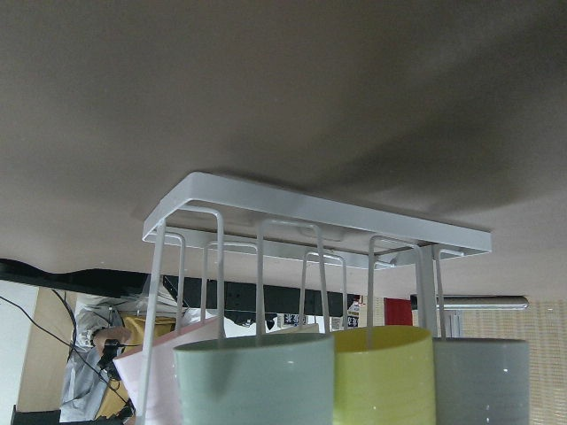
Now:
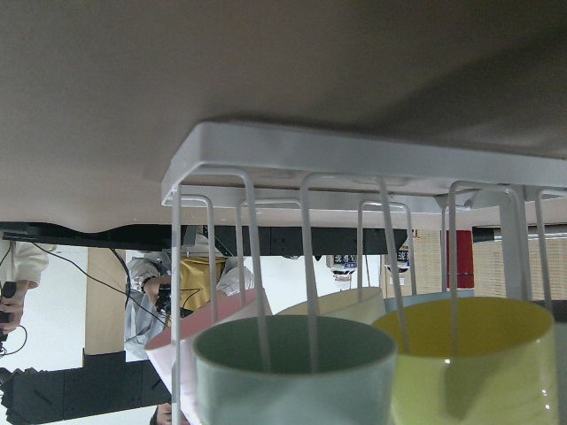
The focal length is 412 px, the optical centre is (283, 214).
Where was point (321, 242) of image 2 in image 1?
[273, 299]
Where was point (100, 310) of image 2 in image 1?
[40, 363]
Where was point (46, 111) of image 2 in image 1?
[88, 153]
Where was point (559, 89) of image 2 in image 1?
[422, 170]
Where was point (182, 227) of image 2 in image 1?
[143, 275]
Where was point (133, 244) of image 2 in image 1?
[94, 289]
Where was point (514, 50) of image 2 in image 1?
[385, 144]
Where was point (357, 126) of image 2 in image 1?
[300, 184]
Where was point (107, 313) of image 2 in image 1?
[47, 367]
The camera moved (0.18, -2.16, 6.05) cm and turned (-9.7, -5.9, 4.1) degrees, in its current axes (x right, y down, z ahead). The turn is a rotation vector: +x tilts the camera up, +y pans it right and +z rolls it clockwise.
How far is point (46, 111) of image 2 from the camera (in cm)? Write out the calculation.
In image 1: (88, 153)
Lens distortion: small
Without the rotation = (88, 153) rotated by (9.7, 5.9, -4.1) degrees = (125, 96)
Disparity in x = 125 − 46 = 79 px
Pixels from centre = 125 − 283 = -158 px
Depth = (focal length × move right − pixels from centre × move ahead) / disparity = (412 × 0.18 − (-158) × 6.05) / 79 = (74.16 − (-955.9)) / 79 = 1030.06 / 79 = 13.0 cm
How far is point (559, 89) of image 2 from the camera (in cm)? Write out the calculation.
In image 1: (422, 170)
Lens distortion: small
Without the rotation = (422, 170) rotated by (9.7, 5.9, -4.1) degrees = (471, 82)
Disparity in x = 471 − 559 = -88 px
Pixels from centre = 471 − 283 = 188 px
Depth = (focal length × move right − pixels from centre × move ahead) / disparity = (412 × 0.18 − 188 × 6.05) / (-88) = (74.16 − 1137.4) / (-88) = -1063.24 / (-88) = 12.1 cm
